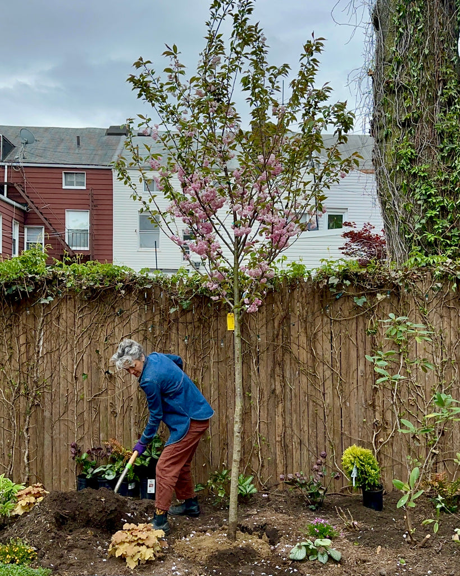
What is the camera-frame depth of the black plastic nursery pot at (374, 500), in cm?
436.3
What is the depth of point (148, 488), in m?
4.570
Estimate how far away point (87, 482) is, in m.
4.598
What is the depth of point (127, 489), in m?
4.582
